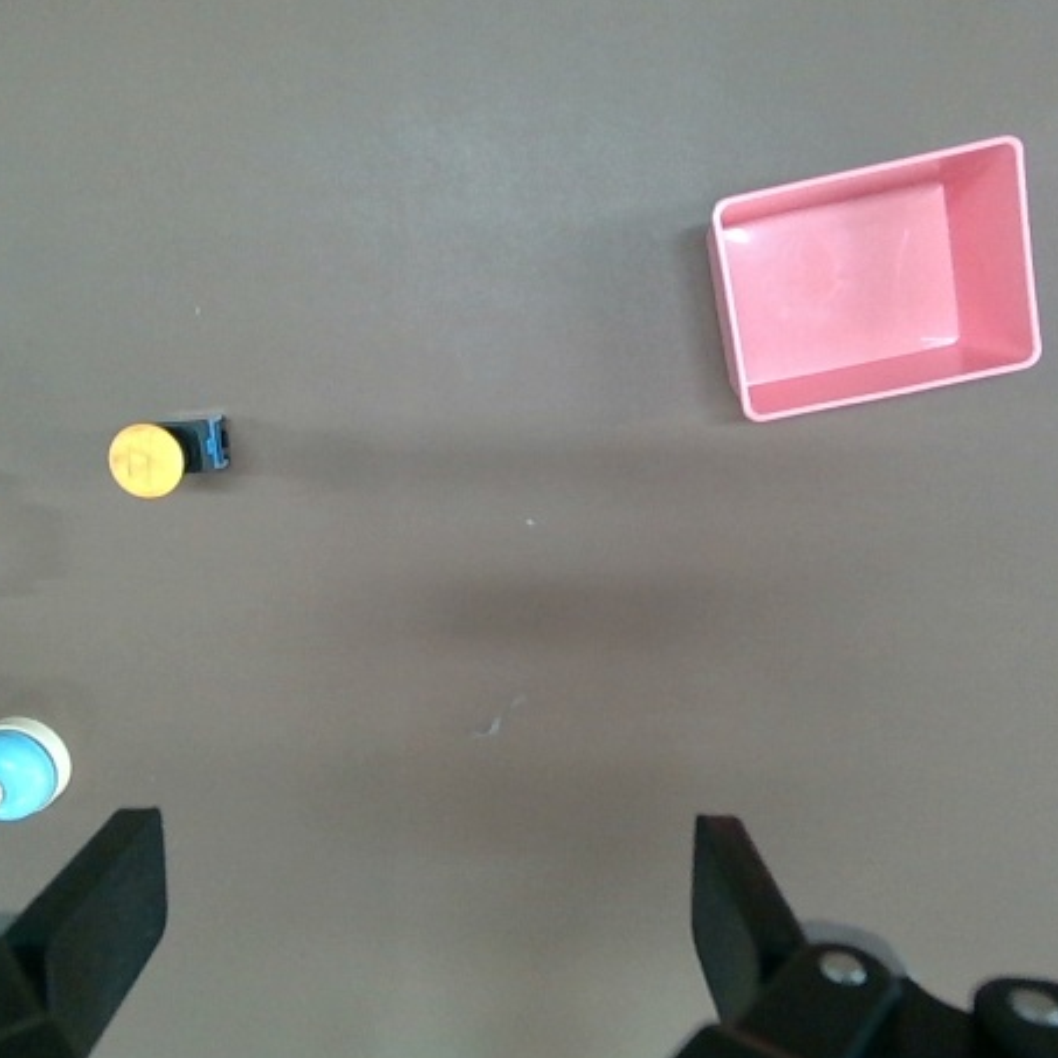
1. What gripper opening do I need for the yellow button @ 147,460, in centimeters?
approx. 3.8 centimeters
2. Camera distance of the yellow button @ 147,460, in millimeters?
approx. 465 millimeters
